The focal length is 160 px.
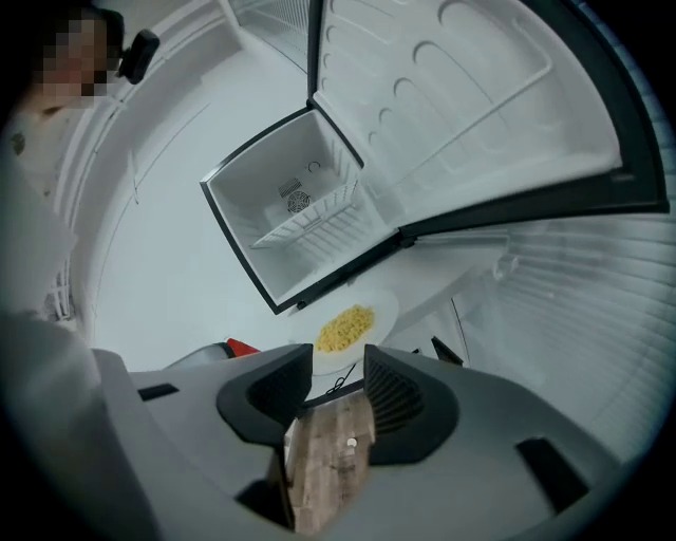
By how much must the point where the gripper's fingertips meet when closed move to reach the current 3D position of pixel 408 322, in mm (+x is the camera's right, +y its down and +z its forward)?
(88, 9, 63)

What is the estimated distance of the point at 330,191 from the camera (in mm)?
563

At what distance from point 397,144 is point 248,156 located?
0.402 m

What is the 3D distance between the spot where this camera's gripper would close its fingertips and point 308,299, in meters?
0.355

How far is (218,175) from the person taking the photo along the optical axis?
35.7cm

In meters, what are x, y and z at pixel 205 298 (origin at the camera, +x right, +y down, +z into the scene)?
(-0.785, 0.178, 0.782)

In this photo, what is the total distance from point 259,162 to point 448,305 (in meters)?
0.817

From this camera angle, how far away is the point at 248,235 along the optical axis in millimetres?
454

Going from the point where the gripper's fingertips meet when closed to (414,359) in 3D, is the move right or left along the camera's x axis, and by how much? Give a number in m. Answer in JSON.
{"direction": "right", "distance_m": 0.051}

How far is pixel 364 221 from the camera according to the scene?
1.888 feet

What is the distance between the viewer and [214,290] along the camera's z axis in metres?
0.772

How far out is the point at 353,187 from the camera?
454mm

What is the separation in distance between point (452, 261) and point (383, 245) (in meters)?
0.203

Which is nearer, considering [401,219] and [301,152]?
[401,219]

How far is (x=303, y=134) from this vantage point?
396 millimetres

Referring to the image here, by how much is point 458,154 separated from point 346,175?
370 mm

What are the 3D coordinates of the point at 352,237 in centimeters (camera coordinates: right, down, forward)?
(5.5, -11.8, 59.2)

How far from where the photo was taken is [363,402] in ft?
2.551

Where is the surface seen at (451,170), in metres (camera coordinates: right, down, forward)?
(0.153, -0.131, 0.167)

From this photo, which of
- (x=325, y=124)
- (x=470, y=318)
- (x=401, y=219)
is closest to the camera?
(x=401, y=219)

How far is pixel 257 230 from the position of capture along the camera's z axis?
52.9 centimetres

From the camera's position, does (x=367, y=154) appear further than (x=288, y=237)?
No

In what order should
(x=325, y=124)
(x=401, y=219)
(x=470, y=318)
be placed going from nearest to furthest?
(x=401, y=219) → (x=325, y=124) → (x=470, y=318)

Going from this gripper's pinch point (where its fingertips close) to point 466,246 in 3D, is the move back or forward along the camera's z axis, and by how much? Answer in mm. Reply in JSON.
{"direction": "forward", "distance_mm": 100}

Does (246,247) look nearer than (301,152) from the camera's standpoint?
Yes

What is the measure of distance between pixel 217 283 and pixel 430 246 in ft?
3.247

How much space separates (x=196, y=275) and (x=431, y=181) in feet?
3.709
